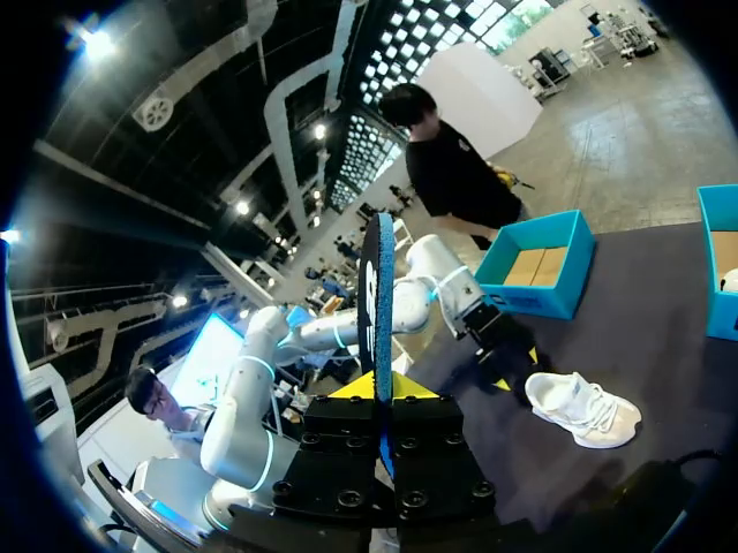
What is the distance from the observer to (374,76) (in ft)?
16.286

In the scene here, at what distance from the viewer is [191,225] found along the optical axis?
4496 millimetres

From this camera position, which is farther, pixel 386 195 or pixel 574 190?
pixel 386 195

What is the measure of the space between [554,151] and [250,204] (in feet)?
24.014

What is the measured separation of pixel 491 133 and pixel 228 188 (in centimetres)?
663.0

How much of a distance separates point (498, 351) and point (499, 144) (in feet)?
19.545

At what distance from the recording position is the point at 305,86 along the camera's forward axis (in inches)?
168.38

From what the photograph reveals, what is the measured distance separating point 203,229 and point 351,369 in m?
5.279

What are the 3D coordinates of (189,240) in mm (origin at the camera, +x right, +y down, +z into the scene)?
(-4940, -1091, 4596)

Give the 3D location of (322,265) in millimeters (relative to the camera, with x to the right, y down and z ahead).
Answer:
(-1891, -535, 7116)

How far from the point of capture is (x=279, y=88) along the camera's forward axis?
3.689m

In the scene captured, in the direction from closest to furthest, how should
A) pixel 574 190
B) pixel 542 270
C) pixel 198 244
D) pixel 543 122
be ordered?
pixel 542 270
pixel 574 190
pixel 543 122
pixel 198 244

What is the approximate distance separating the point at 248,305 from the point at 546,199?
775.7cm

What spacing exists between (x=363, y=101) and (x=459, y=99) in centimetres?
312.5

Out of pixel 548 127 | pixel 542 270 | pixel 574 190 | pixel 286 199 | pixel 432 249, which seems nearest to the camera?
pixel 432 249

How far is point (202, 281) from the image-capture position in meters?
5.799

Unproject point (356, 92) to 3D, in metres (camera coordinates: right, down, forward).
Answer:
(-0.856, -5.749, 5.624)

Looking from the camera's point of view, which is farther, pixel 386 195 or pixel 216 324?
pixel 386 195

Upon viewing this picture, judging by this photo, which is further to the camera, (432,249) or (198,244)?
(198,244)

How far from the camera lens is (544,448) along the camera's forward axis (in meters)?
0.344

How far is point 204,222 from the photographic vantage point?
192.97 inches

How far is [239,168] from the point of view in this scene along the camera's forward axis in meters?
4.831

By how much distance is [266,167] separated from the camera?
5748 millimetres
